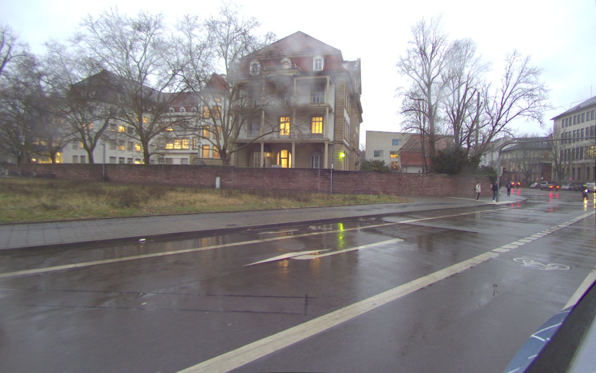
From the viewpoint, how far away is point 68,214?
31.0ft

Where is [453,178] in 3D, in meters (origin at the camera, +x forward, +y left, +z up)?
(32.24, -16.72, 0.41)

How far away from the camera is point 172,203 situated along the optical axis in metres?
12.8

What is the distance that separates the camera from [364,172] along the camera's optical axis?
29975 millimetres

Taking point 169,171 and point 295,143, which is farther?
point 295,143

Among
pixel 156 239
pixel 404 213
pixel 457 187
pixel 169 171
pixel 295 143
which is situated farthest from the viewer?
pixel 295 143

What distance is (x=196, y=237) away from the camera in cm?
855

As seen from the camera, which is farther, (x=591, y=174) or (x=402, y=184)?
(x=591, y=174)

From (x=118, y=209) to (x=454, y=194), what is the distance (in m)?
31.6

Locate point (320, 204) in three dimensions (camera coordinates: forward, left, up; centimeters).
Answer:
(1621, -137, -109)

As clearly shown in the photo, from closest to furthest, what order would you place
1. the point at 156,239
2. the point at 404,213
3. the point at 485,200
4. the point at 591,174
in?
the point at 156,239, the point at 404,213, the point at 485,200, the point at 591,174

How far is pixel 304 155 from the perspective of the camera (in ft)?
143

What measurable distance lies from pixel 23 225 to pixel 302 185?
23663 mm

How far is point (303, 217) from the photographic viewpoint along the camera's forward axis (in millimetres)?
11827

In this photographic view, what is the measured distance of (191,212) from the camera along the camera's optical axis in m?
11.5

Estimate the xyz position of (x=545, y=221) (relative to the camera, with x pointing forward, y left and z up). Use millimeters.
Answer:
(12867, -10512, -1553)

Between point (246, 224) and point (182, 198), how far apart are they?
5.97 metres

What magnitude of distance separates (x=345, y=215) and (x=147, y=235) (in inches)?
305

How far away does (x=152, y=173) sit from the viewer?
35.9 meters

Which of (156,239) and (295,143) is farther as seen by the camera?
(295,143)

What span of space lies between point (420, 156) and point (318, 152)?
1311 inches

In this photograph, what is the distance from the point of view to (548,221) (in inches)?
506

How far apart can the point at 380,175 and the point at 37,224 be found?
26.7 m
